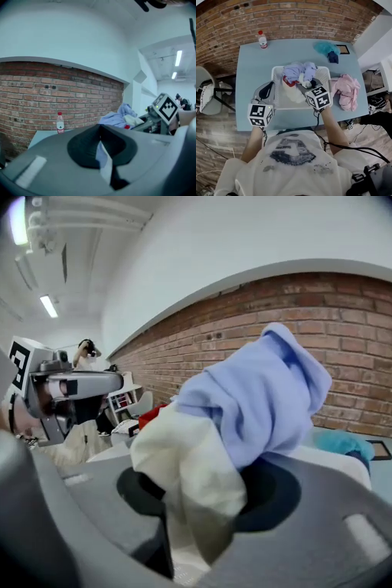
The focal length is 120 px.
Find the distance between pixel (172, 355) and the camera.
approx. 96.7 cm
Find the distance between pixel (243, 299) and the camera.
approx. 45.1 cm
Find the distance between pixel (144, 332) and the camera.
approx. 120.3 cm
